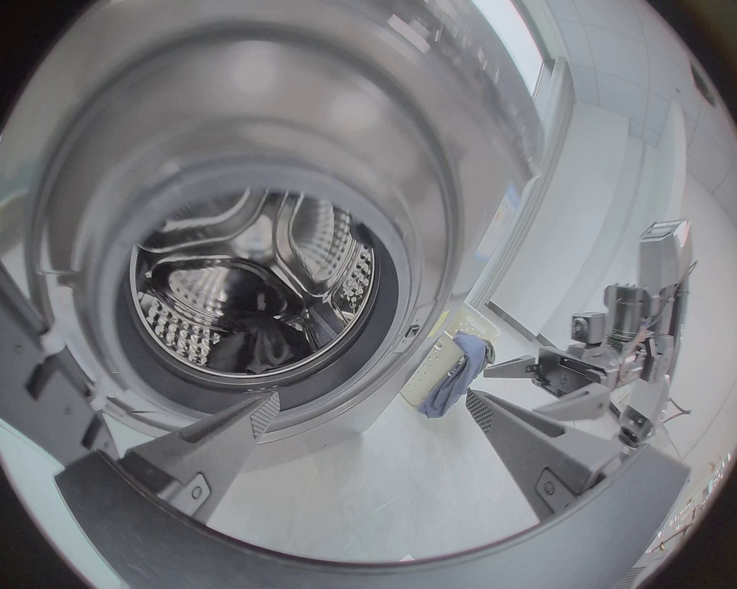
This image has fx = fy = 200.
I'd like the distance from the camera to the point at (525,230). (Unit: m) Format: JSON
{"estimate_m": 1.610}
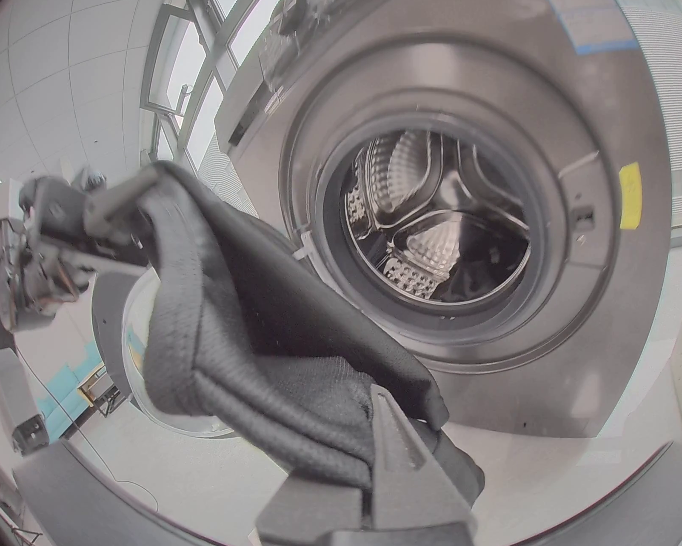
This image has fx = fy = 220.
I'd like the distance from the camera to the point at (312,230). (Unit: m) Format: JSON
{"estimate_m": 0.365}
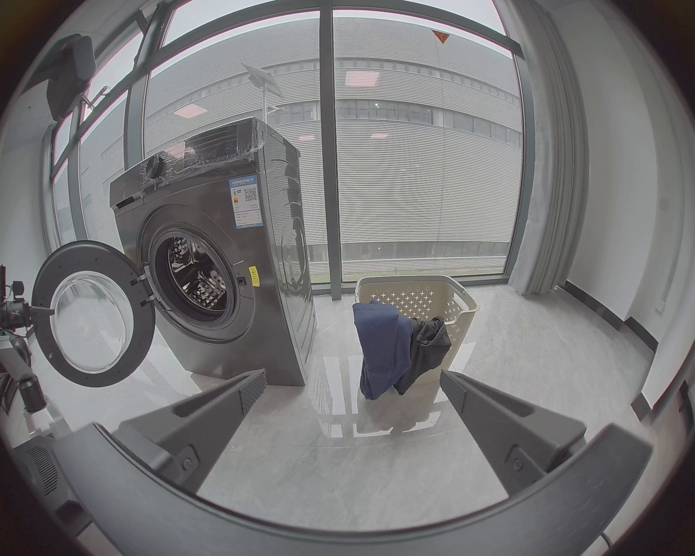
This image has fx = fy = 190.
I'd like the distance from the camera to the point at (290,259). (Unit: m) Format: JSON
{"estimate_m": 0.546}
